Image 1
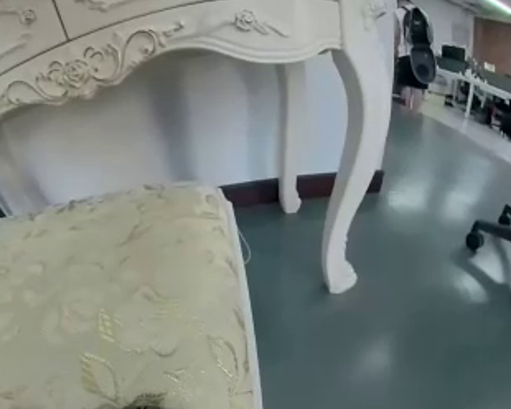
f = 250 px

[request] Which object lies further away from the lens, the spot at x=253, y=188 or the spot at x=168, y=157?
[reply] spot at x=253, y=188
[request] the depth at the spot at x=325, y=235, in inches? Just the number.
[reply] 24.5
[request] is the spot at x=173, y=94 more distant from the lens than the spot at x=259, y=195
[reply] No.
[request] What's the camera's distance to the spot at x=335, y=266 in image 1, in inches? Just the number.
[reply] 25.1
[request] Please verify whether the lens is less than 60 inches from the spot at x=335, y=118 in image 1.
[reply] Yes.
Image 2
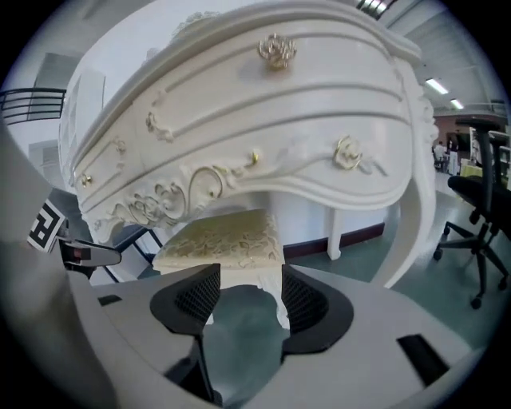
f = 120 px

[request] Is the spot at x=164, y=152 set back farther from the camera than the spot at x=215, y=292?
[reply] Yes.
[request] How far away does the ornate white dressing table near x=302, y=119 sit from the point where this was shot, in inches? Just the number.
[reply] 3.4
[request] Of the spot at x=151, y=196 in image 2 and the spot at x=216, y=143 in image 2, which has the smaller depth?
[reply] spot at x=216, y=143 in image 2
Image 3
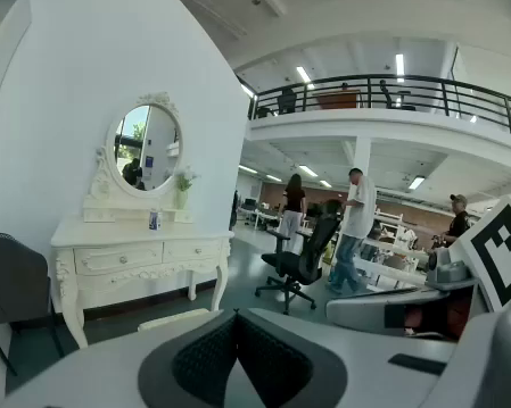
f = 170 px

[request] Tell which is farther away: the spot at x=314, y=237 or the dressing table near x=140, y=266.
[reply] spot at x=314, y=237
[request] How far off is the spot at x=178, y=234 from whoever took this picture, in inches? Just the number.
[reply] 31.5
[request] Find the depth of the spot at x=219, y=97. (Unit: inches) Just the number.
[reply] 53.1
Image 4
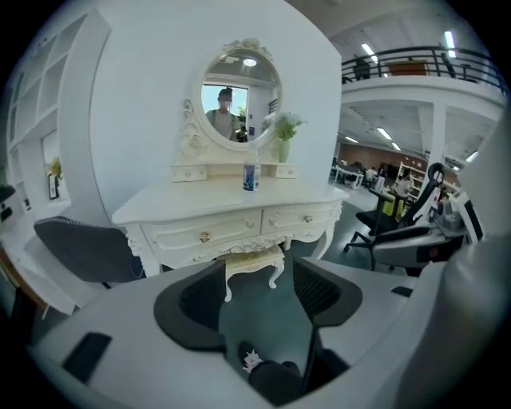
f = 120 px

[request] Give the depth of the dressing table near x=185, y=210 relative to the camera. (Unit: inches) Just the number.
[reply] 11.8
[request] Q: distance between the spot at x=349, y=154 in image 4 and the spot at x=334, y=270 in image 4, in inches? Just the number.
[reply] 258.0
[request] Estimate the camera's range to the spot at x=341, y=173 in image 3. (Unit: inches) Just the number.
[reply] 208.1
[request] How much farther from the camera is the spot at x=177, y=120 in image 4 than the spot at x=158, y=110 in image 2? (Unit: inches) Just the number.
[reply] 14.9
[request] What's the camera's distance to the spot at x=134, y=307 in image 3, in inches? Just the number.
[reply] 38.1
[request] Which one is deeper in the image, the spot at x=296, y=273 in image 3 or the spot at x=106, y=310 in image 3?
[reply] spot at x=296, y=273 in image 3
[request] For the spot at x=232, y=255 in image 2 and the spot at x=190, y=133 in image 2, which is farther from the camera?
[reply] spot at x=232, y=255 in image 2
